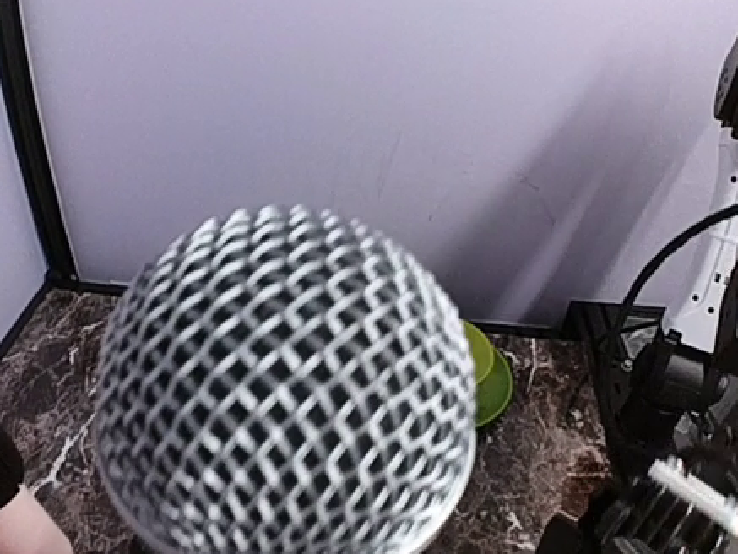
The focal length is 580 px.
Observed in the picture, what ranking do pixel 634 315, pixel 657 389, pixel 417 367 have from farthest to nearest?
pixel 634 315, pixel 657 389, pixel 417 367

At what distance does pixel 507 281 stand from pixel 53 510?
594mm

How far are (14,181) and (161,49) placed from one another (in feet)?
0.880

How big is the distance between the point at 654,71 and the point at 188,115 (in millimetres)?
532

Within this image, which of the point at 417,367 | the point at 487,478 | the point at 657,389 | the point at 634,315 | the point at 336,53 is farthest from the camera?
the point at 634,315

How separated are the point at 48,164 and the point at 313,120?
0.374 meters

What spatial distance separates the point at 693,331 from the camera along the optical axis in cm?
46.3

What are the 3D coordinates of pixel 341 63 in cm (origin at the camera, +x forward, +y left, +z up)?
(59.0, 2.8, 22.7)

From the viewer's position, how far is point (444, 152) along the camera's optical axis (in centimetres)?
64.3

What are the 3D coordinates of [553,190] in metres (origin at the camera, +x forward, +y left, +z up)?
(0.657, -0.217, 0.102)

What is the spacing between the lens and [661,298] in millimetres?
742

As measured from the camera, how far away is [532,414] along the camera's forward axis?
59.6 cm

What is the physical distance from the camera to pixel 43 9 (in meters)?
0.563

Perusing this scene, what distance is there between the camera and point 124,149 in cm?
67.3

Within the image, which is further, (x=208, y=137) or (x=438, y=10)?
(x=208, y=137)

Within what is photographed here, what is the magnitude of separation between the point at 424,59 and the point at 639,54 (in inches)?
9.22

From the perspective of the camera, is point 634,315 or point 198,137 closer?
point 198,137

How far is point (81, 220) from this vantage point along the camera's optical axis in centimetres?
74.6

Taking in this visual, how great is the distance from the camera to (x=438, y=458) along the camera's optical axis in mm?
59

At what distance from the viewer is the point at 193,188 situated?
0.699 m

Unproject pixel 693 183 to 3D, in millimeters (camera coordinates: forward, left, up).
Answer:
(631, -398, 115)

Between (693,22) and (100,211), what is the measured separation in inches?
30.35

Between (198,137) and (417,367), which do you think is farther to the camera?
(198,137)
